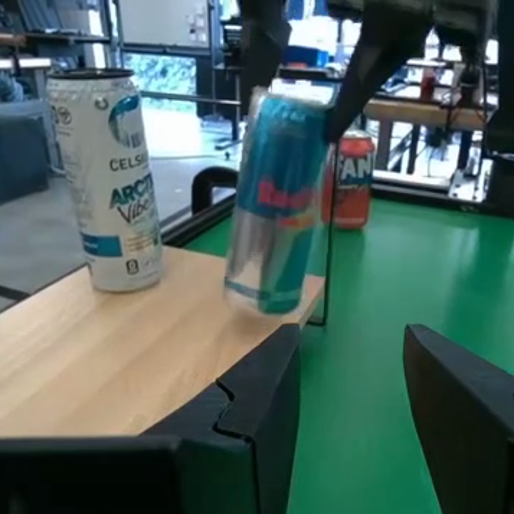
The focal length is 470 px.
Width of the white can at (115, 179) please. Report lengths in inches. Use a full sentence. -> Side to side, the width of the white can at (115, 179) is about 2.2 inches.
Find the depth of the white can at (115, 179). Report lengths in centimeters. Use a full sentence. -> The range from the camera to the white can at (115, 179) is 32.4 centimeters.
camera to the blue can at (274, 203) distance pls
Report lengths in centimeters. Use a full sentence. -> The camera is separated from the blue can at (274, 203) by 28.3 centimeters.
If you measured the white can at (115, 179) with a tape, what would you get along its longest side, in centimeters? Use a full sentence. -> The estimate for the length of the white can at (115, 179) is 16.1 centimeters.
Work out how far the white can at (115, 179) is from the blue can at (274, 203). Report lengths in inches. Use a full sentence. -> The distance of the white can at (115, 179) from the blue can at (274, 203) is about 4.8 inches.
